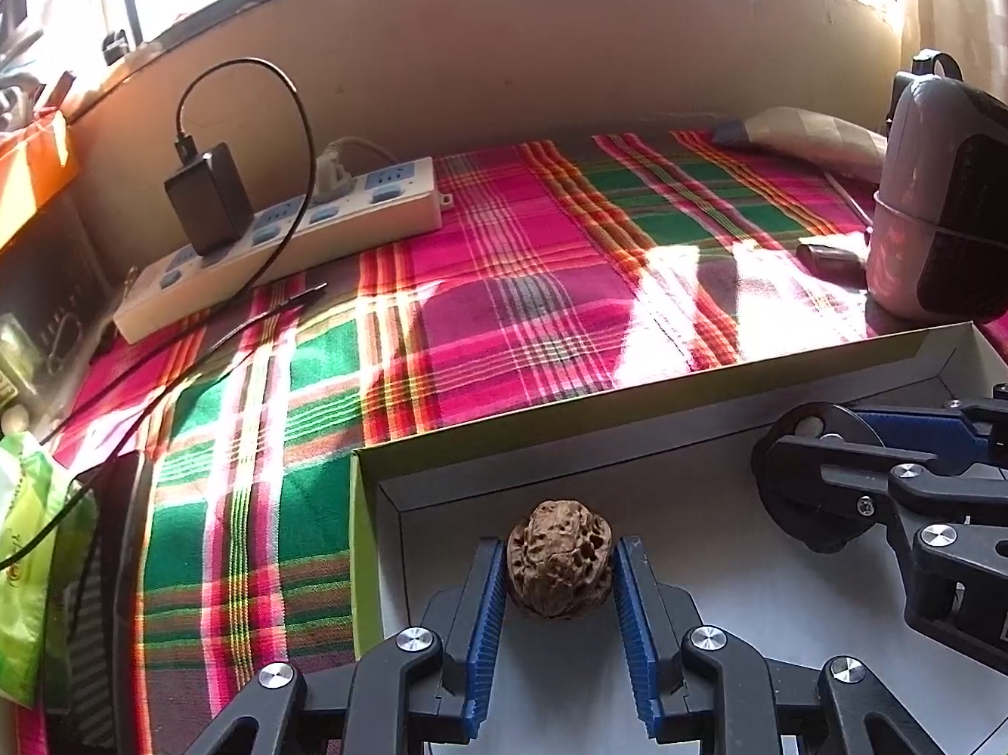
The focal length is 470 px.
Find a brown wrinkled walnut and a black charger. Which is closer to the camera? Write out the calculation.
Brown wrinkled walnut: at (558, 561), depth ≈ 10.1 cm
Black charger: at (209, 201), depth ≈ 20.1 cm
Compare the depths: 10.1 < 20.1
Answer: brown wrinkled walnut
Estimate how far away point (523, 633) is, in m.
0.117
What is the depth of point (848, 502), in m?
0.102
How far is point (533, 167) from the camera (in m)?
0.307
